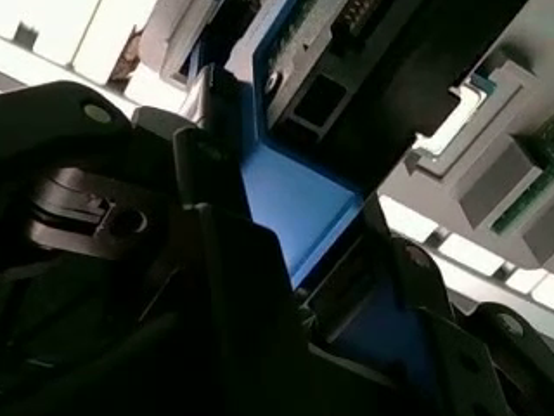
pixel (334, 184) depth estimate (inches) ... 4.9
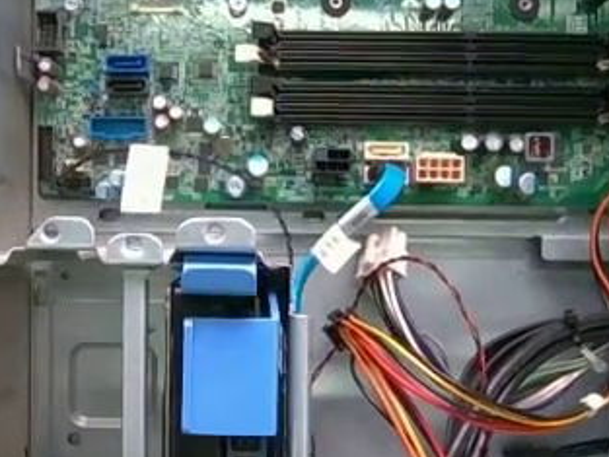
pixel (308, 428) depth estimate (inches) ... 7.1
